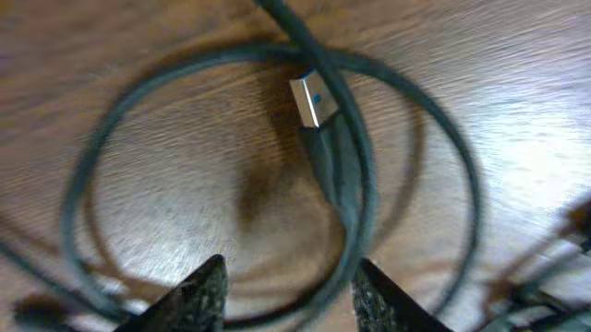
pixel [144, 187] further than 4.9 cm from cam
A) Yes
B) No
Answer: A
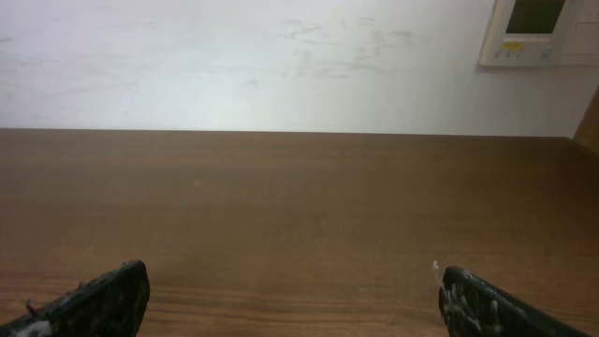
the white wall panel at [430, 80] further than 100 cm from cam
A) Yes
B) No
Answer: B
